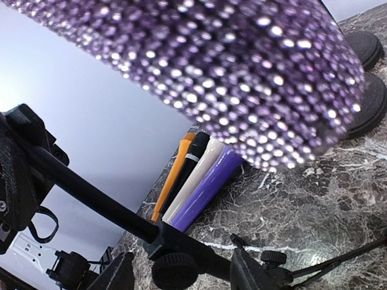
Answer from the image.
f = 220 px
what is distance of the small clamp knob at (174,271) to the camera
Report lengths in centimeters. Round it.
9
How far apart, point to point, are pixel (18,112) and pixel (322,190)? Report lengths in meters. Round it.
0.27
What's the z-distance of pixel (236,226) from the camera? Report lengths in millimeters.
289
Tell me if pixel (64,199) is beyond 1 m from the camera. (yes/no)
no
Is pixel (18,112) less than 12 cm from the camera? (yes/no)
yes
